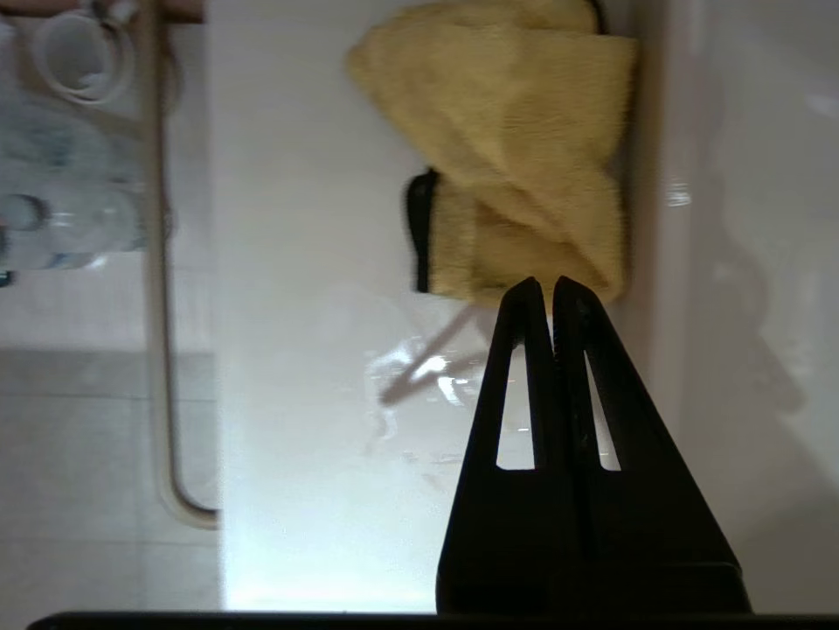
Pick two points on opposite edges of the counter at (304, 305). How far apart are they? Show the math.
Physical span ≈ 13.1 cm
Endpoints: (219, 308), (457, 302)
Span in pixels = √((457 - 219)² + (308 - 302)²) = 238 px
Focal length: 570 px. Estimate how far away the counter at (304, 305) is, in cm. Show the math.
Depth = focal length · physical span / span in pixels = 570 · 13.1 / 238 = 31.4 cm
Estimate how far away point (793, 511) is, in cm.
34.3
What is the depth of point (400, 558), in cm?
32.0
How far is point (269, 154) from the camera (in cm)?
30.9
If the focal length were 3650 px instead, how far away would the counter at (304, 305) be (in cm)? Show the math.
Depth = focal length · physical span / span in pixels = 3650 · 13.1 / 238 = 200.9 cm
